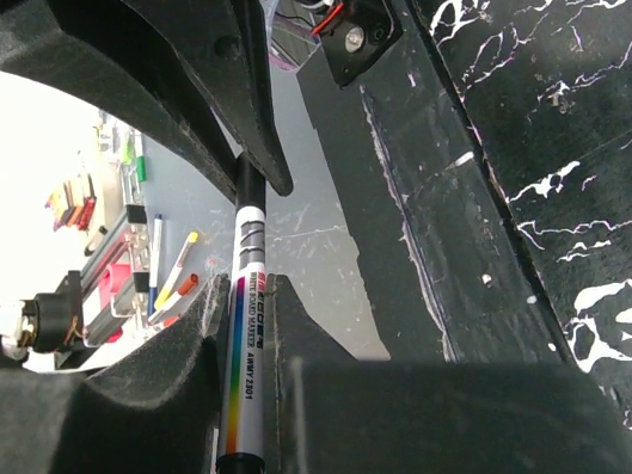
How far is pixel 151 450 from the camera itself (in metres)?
0.049

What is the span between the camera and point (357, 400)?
1.32 inches

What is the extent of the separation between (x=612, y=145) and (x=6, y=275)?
2.175 m

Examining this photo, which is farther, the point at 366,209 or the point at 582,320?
the point at 366,209

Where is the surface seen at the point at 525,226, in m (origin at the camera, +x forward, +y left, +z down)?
(0.301, -0.117, -0.006)

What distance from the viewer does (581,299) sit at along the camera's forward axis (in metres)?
0.276

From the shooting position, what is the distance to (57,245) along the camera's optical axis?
6.887 ft

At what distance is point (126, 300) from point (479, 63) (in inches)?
24.22

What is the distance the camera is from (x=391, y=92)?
38.6 cm

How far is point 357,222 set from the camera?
0.405m

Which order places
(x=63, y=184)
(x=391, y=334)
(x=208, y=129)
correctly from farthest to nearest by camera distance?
(x=63, y=184) → (x=391, y=334) → (x=208, y=129)

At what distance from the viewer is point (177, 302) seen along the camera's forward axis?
64.3 centimetres

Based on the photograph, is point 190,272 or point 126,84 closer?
point 126,84

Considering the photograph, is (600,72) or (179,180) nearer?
(600,72)

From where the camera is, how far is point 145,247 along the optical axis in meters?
0.738

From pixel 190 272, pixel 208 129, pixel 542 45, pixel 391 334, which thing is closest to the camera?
pixel 208 129

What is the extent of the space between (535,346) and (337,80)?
253 mm

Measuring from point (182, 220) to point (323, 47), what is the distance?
30.9 centimetres

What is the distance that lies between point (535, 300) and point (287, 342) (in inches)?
9.45

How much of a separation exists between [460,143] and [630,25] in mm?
108

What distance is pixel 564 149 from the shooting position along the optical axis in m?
0.286

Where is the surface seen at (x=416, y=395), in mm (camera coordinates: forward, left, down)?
(34, -6, 10)

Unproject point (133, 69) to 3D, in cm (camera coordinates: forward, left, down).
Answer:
(14.4, 5.3, -4.8)
